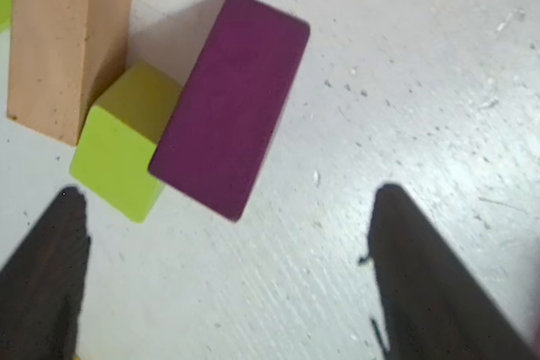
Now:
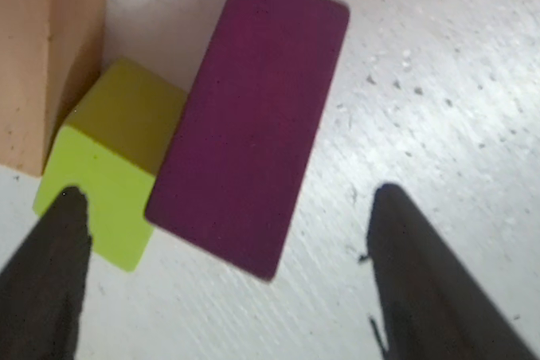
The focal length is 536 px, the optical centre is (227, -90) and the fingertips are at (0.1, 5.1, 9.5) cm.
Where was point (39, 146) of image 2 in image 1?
[75, 121]
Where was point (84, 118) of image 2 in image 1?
[108, 101]
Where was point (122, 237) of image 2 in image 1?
[133, 193]
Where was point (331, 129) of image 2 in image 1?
[298, 121]
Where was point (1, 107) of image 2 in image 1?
[49, 90]
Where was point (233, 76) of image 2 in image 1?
[216, 71]
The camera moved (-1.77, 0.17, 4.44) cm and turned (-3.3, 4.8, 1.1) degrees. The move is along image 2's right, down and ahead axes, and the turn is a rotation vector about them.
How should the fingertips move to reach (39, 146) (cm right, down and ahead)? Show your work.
In image 1: (75, 121)
Lens distortion: small, but non-square pixels can throw off triangulation
Estimated depth ≈ 13.4 cm
Right of the camera ≈ -4.7 cm
Down from the camera ≈ 5.5 cm
From the fingertips = (right, down, depth) - fingertips = (-4.7, 5.5, 13.4) - (0.1, 5.1, 9.5) = (-4.8, 0.4, 3.9) cm
Would the fingertips close on that exact spot? no
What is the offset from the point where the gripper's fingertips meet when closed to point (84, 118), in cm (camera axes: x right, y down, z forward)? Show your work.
In image 1: (108, 101)
Lens distortion: small
Corrected for the turn = (108, 101) rotated by (3.3, -4.8, -1.1) degrees = (66, 73)
Disparity in y = 73 - 118 = -45 px
Pixels from centre = 73 - (-90) = 163 px
Depth = (focal length · move down - pixels from centre · move ahead) / disparity = (536 · 0.17 - 163 · 4.44) / (-45) = (91.12 - 723.72) / (-45) = -632.6 / (-45) = 14.1 cm
Right of the camera ≈ -3.8 cm
Down from the camera ≈ 5.1 cm
From the fingertips = (right, down, depth) - fingertips = (-3.8, 5.1, 14.1) - (0.1, 5.1, 9.5) = (-3.9, 0.0, 4.6) cm
Would the fingertips close on that exact spot? no
